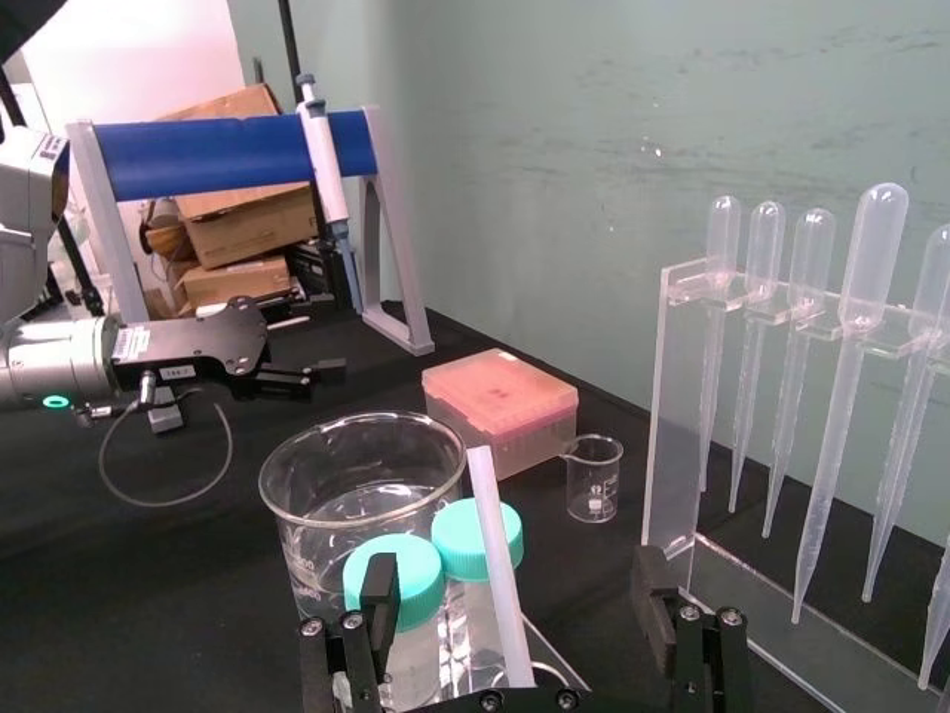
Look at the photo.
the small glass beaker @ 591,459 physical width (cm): 3.5
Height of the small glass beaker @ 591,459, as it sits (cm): 4.8
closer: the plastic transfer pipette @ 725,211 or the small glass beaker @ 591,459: plastic transfer pipette
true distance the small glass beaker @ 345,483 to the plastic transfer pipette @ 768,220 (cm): 23.7
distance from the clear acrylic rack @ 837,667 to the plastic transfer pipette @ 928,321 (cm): 18.3
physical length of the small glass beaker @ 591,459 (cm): 6.1
